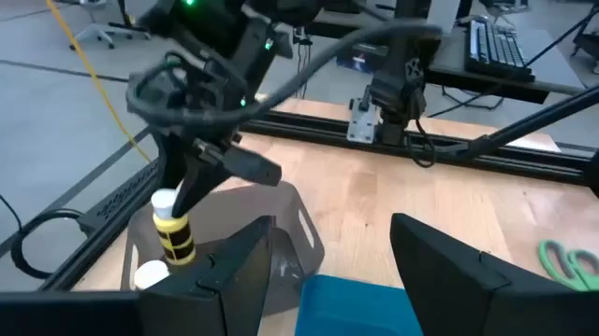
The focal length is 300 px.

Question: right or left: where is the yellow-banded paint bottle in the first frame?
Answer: left

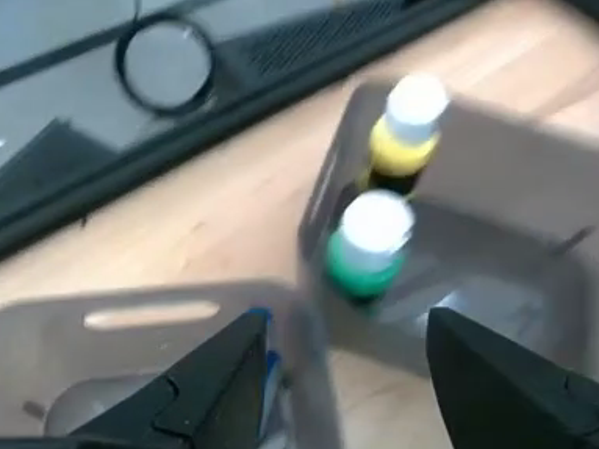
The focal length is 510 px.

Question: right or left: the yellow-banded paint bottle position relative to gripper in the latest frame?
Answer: right

